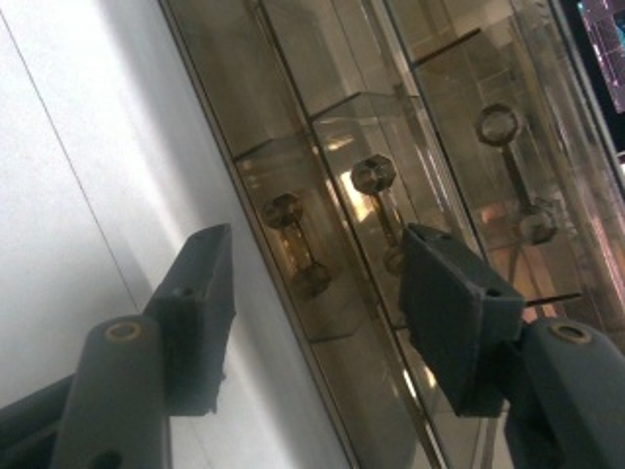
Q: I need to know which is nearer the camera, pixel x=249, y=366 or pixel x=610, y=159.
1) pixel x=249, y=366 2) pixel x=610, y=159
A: 2)
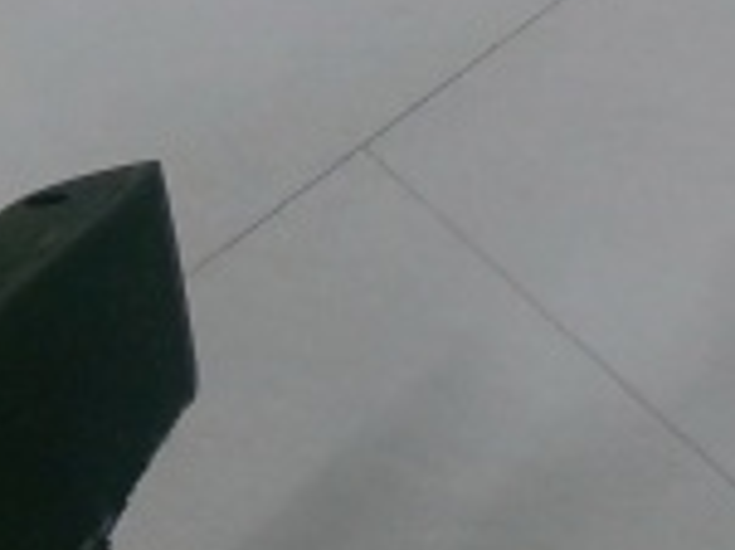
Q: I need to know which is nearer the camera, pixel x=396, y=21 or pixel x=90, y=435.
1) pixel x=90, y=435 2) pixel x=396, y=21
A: 1)
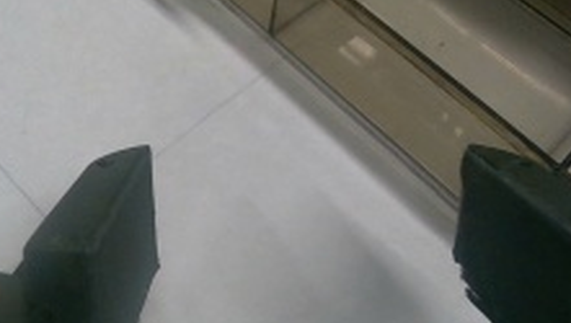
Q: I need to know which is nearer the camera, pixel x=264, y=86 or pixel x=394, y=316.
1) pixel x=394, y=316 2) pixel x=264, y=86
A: 1)
